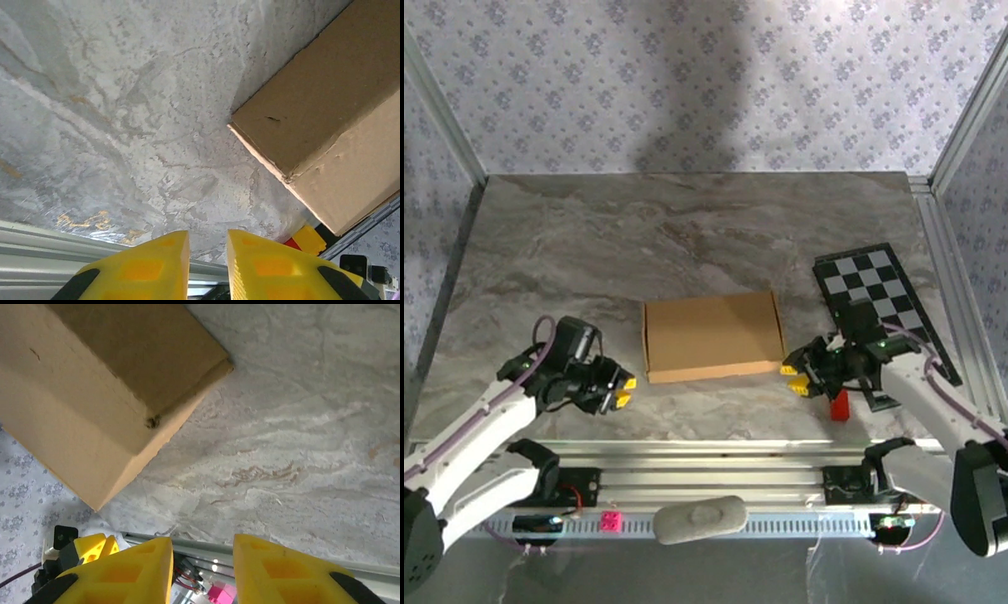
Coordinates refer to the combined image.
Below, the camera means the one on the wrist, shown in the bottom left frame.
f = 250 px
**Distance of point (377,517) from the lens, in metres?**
0.120 metres

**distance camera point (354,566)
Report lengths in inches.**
6.3 inches

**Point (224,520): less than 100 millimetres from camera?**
nope

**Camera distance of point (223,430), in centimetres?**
14.7 centimetres

